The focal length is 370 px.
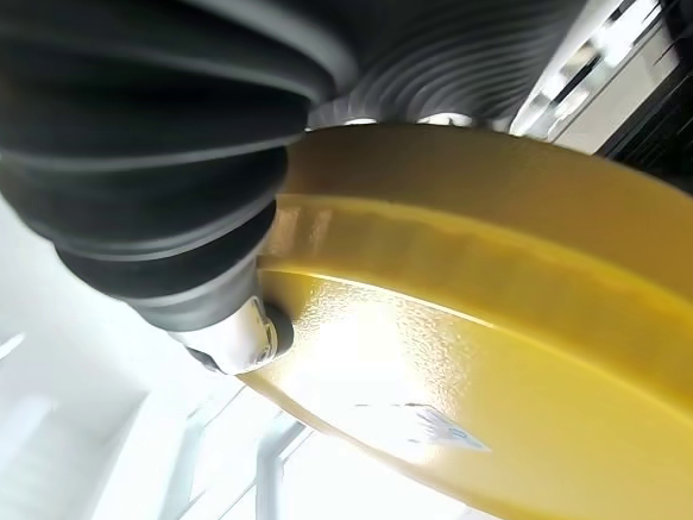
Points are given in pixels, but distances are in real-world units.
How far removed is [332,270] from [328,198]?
0.053 ft

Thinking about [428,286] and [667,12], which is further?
[667,12]

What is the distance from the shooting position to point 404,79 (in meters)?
0.117

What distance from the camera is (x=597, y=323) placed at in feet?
0.221

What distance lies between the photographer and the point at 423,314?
0.111 metres

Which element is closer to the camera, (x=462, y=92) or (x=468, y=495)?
(x=462, y=92)

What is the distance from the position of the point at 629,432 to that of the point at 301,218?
120 mm

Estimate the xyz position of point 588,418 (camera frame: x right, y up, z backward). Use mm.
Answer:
(78, -51, -119)

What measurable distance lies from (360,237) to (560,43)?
8.6cm

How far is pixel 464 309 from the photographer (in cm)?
7.5

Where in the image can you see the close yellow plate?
[514, 374]

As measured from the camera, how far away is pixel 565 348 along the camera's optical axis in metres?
0.070

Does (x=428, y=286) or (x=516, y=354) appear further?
(x=516, y=354)

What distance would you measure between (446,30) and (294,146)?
53 mm

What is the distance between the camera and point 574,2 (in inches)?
3.99

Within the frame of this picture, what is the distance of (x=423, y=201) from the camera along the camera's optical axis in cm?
8.0

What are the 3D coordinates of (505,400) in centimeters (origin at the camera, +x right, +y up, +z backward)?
(5.8, -5.1, -13.4)

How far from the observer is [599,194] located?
0.073 meters
